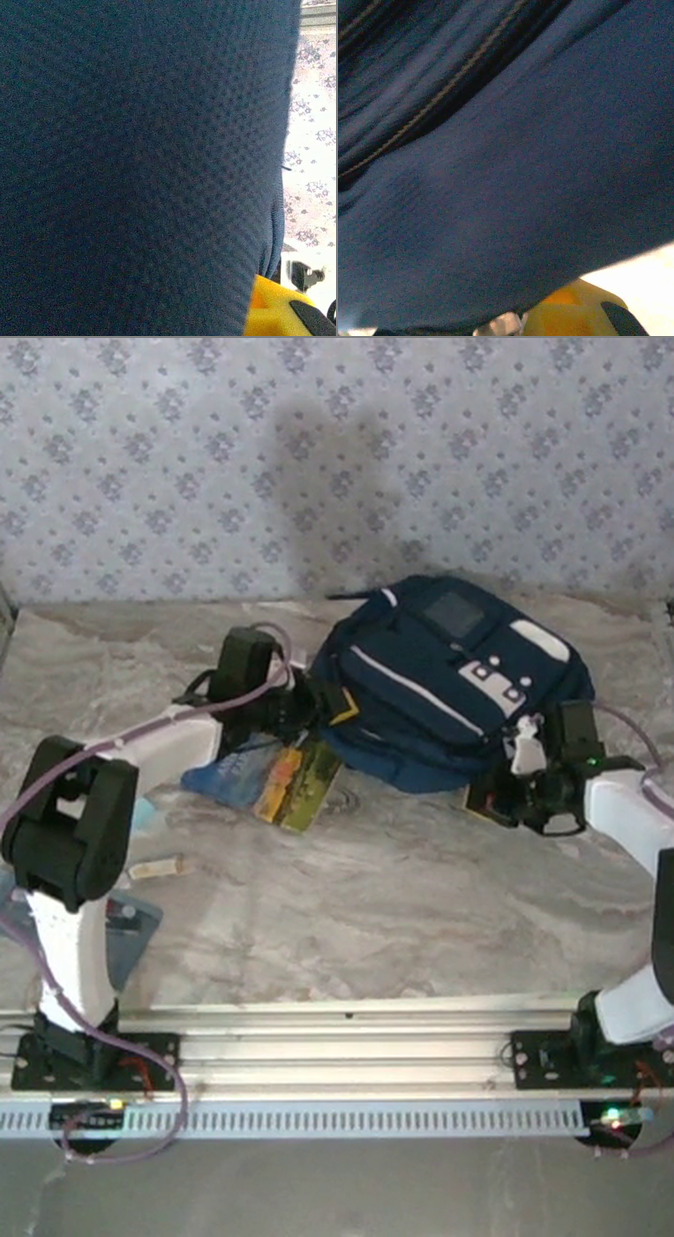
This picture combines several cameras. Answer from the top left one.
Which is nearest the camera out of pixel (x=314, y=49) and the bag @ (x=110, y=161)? the bag @ (x=110, y=161)
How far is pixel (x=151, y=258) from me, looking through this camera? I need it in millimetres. 49mm
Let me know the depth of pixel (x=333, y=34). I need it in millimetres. 581mm
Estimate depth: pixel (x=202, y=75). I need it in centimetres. 5.2cm
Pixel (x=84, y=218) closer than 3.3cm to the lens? no
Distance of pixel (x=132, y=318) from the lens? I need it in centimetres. 4.8cm
